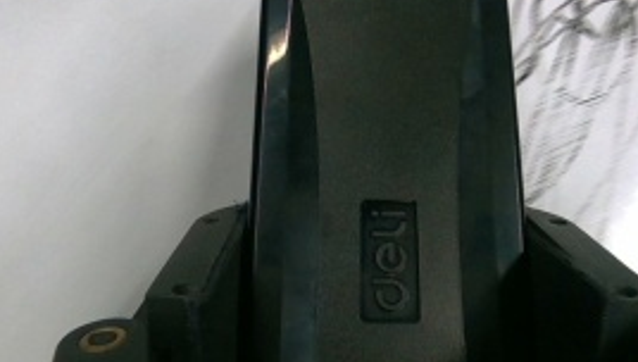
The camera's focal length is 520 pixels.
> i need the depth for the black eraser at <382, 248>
about 8.0 cm
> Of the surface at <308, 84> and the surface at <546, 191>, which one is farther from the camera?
the surface at <546, 191>
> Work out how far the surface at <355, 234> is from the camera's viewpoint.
about 8.1 cm
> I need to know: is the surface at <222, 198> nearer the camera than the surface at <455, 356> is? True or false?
false
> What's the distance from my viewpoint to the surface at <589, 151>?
about 12.8 cm
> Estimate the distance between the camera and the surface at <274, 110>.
about 8.8 cm
